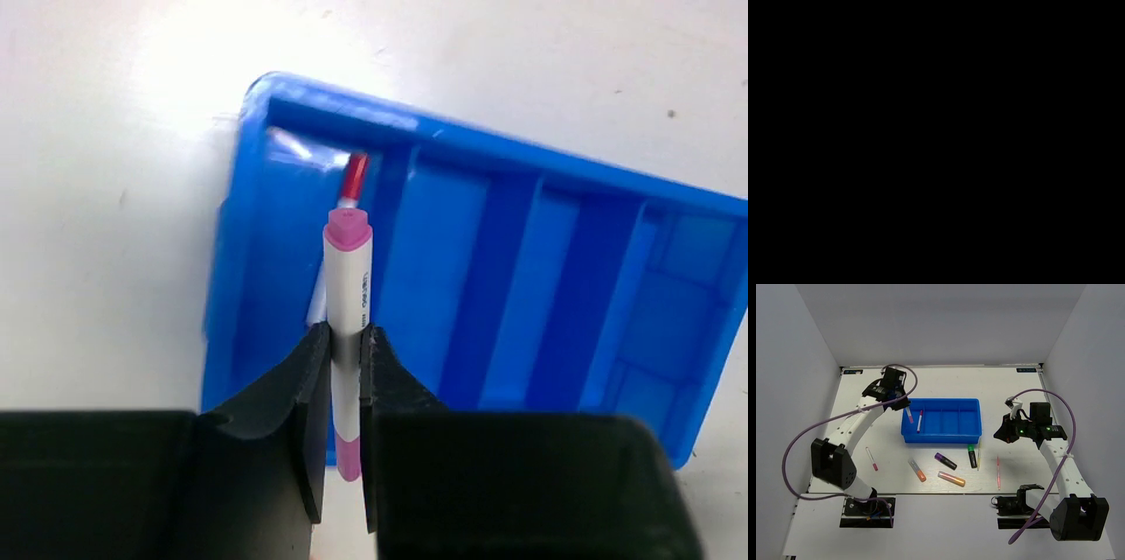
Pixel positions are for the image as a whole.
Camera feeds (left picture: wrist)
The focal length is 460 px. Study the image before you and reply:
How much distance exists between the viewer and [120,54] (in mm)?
256

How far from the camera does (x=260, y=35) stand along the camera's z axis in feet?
0.89

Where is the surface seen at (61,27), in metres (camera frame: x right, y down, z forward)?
(-0.165, -0.140, 0.246)

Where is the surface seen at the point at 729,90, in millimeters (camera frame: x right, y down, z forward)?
(292, -156, 365)

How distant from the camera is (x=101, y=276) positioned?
28.3cm

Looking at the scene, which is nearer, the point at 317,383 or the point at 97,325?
the point at 317,383

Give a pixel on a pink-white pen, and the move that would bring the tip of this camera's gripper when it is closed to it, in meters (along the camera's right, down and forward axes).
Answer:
(348, 275), offset (0.001, -0.019, -0.019)

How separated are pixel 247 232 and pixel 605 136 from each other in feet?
0.93

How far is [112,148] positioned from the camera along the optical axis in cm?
26.7

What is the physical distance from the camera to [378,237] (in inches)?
11.40

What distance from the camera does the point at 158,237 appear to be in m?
0.28

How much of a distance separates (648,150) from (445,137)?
0.22 metres

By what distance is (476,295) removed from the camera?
32.7 cm

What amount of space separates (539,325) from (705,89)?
227mm

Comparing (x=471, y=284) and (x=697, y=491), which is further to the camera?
(x=697, y=491)

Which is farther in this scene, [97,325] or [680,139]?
[680,139]

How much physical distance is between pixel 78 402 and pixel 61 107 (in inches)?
7.19

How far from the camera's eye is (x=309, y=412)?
0.256 feet
